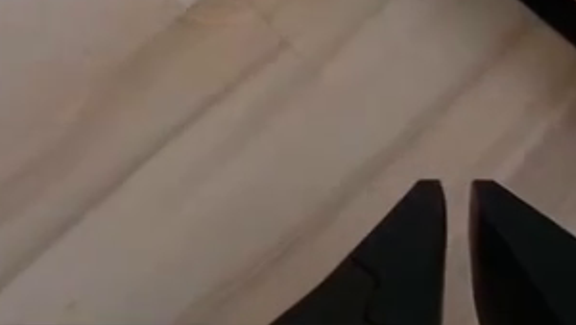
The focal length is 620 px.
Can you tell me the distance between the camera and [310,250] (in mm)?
153

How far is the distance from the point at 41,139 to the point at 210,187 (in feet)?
0.140

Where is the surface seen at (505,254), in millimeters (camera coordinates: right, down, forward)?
(28, 12, 79)

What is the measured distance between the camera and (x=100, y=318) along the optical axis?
0.502 feet

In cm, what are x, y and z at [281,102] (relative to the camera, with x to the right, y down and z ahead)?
(-0.1, -1.5, 16.3)

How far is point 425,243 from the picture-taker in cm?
7.9

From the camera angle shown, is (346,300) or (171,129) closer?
(346,300)

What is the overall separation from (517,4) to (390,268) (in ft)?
0.399

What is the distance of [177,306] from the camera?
0.500 ft

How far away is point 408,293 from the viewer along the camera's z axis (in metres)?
0.067

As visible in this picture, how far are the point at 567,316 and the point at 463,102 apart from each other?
0.351 feet

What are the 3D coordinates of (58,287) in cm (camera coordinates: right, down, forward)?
(-5.1, 2.8, 15.5)

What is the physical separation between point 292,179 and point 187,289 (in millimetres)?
35

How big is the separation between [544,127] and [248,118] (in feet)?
0.255

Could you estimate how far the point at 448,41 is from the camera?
165 millimetres

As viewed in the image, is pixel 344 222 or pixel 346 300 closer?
pixel 346 300

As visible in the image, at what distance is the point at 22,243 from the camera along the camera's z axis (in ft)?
0.520

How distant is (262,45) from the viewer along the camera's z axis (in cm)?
16.7

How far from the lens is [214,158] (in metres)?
0.160

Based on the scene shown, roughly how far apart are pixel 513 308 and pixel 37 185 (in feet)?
0.401
